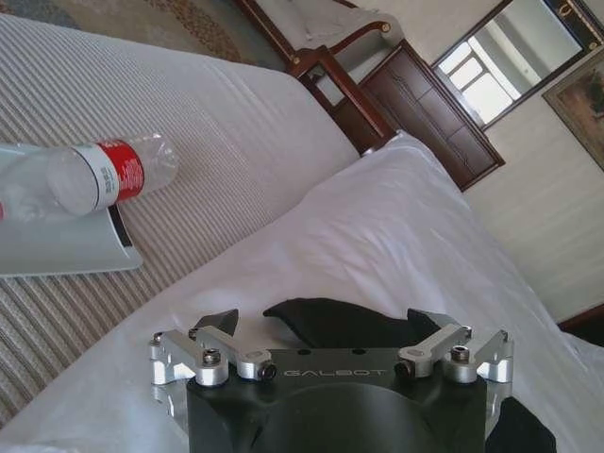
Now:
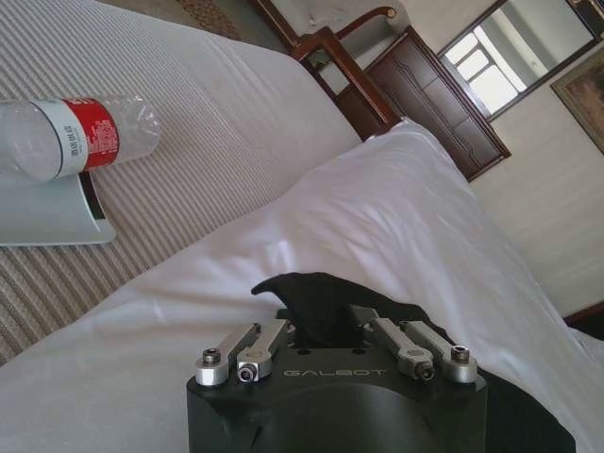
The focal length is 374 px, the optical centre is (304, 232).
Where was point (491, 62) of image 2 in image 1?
[485, 70]
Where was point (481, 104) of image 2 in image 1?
[475, 113]
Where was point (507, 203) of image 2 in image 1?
[503, 209]
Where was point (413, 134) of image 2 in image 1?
[408, 148]
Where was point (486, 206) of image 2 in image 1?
[482, 212]
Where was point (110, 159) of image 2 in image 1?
[136, 192]
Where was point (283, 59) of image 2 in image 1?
[282, 78]
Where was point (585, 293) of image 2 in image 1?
[582, 298]
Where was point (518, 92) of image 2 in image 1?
[512, 99]
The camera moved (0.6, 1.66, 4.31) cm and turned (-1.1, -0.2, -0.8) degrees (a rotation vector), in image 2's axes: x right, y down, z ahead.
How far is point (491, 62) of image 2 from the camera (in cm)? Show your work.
Same point in image 1: (485, 70)
Lens distortion: small
With the camera's turn undone = (485, 70) rotated by (1.1, 0.2, 0.8) degrees = (490, 64)
Parallax in y = 64 − 62 = 2 px, too small to triangulate
Estimated depth ≈ 283.9 cm
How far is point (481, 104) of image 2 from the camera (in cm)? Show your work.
Same point in image 1: (475, 113)
Lens distortion: small
With the camera's turn undone = (475, 113) rotated by (1.1, 0.2, 0.8) degrees = (479, 107)
Parallax in y = 107 − 104 = 3 px, too small to triangulate
Estimated depth ≈ 294.9 cm
